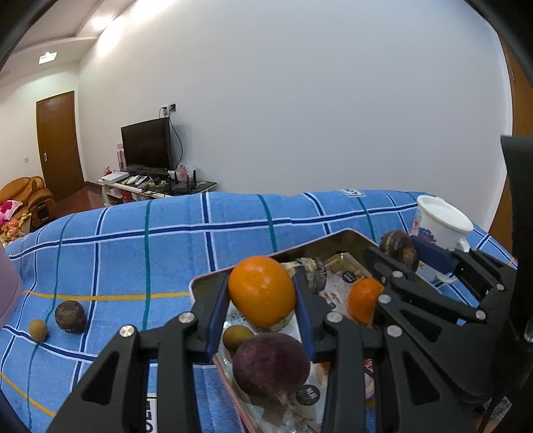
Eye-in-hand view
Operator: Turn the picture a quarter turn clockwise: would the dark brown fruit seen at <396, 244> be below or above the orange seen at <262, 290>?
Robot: below
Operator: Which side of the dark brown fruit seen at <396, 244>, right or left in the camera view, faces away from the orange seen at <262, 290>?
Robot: right
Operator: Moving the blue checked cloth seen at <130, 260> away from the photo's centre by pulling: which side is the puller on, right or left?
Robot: left
